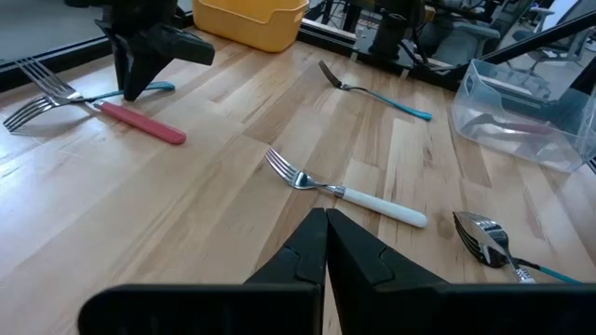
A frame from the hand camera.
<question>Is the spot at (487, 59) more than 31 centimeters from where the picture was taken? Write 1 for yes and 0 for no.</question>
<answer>1</answer>
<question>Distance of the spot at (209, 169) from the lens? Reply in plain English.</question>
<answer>It's roughly 29.2 centimeters from the lens.</answer>
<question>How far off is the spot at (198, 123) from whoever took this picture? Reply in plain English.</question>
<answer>Roughly 34.5 centimeters from the viewpoint.</answer>
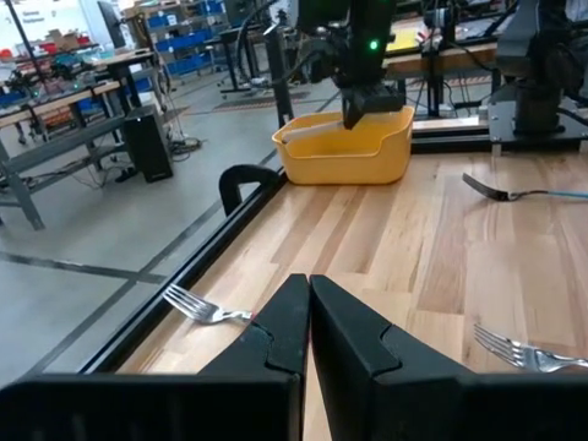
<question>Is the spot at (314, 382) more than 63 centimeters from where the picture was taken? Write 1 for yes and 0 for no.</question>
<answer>0</answer>
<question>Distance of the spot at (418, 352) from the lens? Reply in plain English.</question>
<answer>It's roughly 6.5 centimeters from the lens.</answer>
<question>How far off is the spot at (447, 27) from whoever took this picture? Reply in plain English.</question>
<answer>Roughly 152.9 centimeters from the viewpoint.</answer>
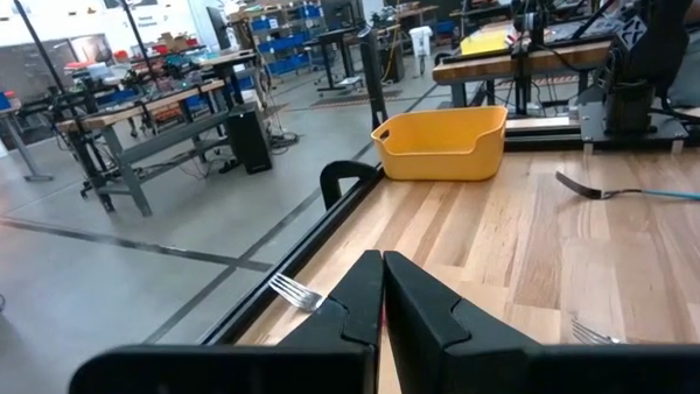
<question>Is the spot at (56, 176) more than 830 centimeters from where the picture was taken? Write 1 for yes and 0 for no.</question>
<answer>0</answer>
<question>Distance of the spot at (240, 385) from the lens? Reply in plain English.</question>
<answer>It's roughly 3.5 centimeters from the lens.</answer>
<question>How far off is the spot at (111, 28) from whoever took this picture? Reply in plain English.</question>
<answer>Roughly 447.8 centimeters from the viewpoint.</answer>
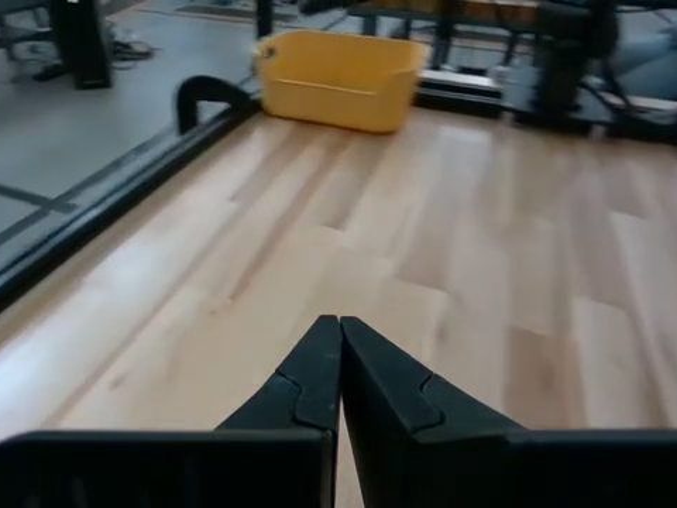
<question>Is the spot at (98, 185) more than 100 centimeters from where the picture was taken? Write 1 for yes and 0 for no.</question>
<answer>1</answer>
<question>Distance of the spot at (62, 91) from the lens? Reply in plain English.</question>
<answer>It's roughly 306.6 centimeters from the lens.</answer>
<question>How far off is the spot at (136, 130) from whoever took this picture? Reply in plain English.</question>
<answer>Roughly 264.5 centimeters from the viewpoint.</answer>
